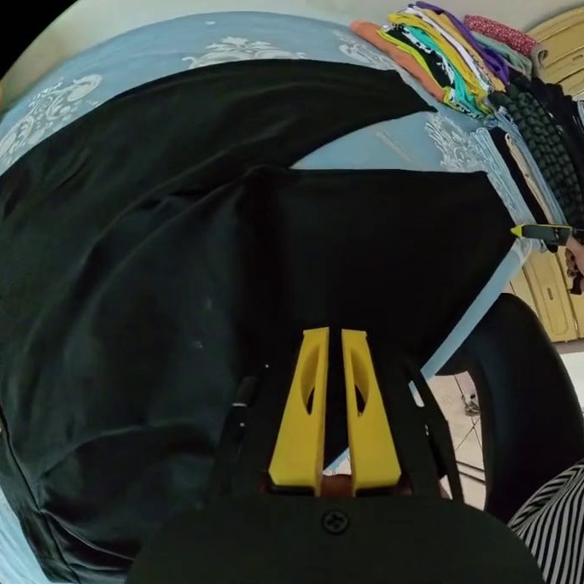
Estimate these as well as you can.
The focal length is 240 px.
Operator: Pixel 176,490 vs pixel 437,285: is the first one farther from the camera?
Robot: No.
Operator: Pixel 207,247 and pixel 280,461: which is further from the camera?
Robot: Pixel 207,247.
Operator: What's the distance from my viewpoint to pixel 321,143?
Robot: About 27.2 cm.
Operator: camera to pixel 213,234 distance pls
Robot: About 18.3 cm.
